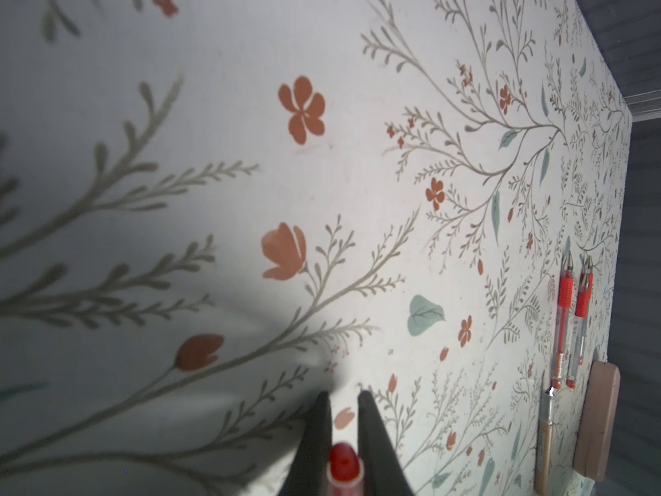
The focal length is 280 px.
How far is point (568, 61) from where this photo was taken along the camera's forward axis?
232 millimetres

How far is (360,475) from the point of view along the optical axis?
2.89 inches

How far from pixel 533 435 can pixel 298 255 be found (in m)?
0.33

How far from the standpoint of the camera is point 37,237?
0.05 metres

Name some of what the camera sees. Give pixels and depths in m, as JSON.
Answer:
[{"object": "red cap", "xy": [345, 464], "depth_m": 0.076}]

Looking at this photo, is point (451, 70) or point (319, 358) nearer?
point (319, 358)

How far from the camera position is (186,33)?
0.206 ft

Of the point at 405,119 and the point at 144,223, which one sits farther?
the point at 405,119

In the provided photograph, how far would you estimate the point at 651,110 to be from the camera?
19.65 inches

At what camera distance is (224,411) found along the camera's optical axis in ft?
0.25

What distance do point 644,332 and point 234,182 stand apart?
82.8 centimetres

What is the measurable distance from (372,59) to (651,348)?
804 millimetres

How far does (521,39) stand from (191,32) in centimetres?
20.1

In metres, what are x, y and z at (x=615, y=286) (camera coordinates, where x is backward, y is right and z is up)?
(-0.565, 0.610, -0.076)

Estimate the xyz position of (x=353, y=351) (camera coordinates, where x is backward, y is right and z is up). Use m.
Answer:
(-0.104, 0.009, -0.036)

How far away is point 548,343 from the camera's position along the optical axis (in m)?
0.27

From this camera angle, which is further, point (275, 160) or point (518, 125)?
point (518, 125)

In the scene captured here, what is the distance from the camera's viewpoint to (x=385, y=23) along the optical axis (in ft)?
0.32
